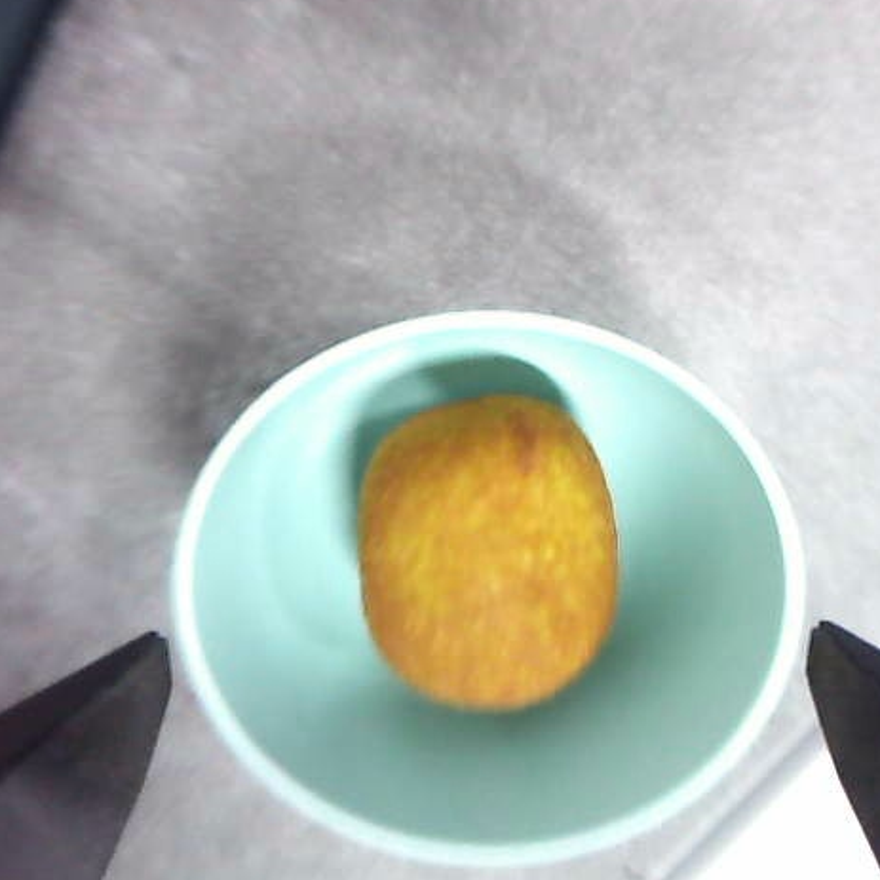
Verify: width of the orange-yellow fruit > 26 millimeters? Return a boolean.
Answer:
true
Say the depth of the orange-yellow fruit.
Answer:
about 176 millimeters
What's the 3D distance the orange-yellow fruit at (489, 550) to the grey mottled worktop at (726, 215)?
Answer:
about 94 millimeters
